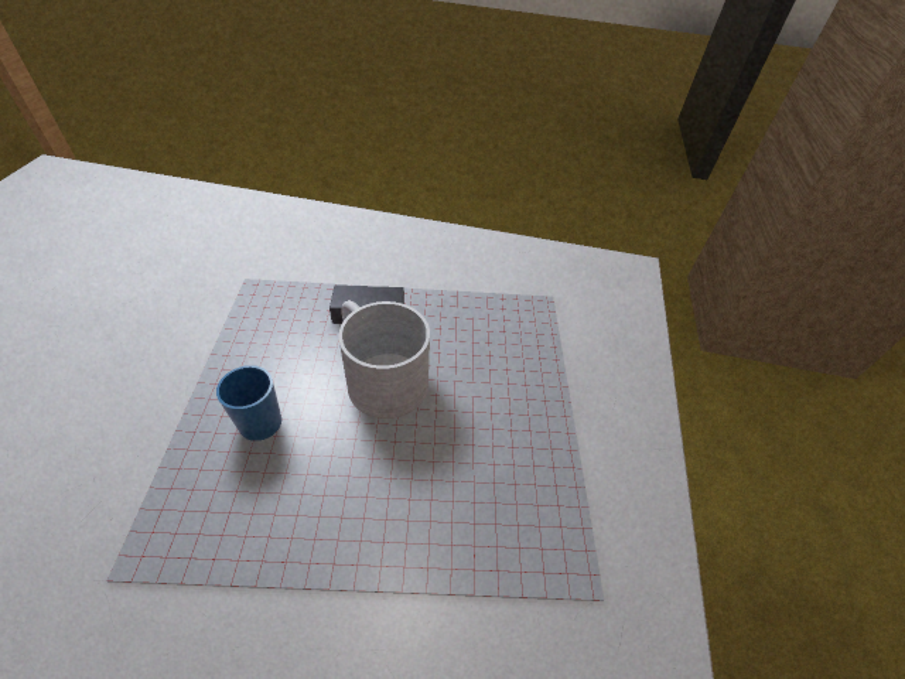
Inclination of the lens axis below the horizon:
48 deg
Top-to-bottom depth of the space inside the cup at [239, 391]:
5.5 cm
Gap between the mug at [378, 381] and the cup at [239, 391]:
6.1 cm
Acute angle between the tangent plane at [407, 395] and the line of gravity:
0 deg
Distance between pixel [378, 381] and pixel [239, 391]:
12.9 cm
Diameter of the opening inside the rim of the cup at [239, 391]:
4.1 cm
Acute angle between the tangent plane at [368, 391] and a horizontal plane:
90 deg
